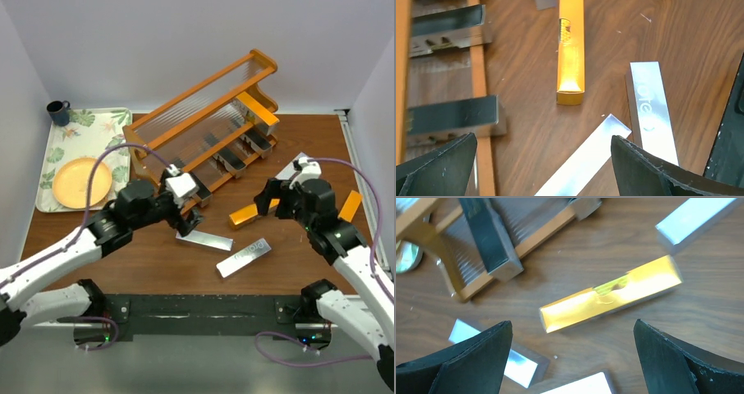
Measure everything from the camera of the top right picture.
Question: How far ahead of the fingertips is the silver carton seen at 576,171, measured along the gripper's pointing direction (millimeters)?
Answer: I'd say 49 mm.

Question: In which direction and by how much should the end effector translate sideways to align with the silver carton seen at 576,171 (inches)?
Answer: I'd say 1.3 in to the right.

